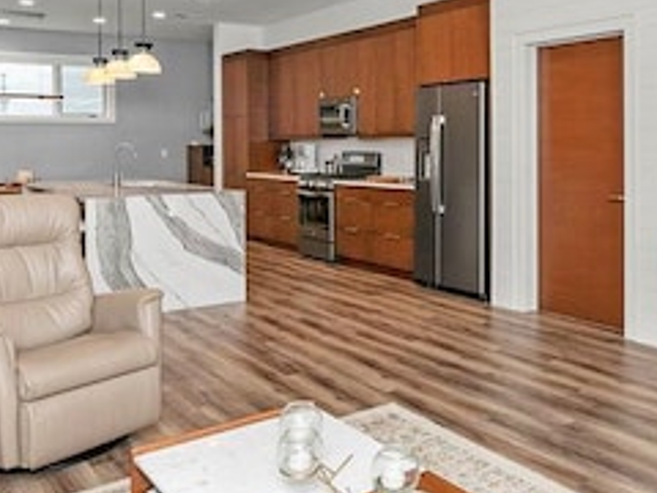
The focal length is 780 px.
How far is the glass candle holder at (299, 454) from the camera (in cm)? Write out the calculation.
Endpoints: (296, 427), (296, 481)
Actual span ≈ 14.3 cm
Span in pixels = 481 − 427 = 54 px
Distance from the camera = focal length × actual span ÷ span in pixels = 780 × 14.3 ÷ 54 = 206.6 cm
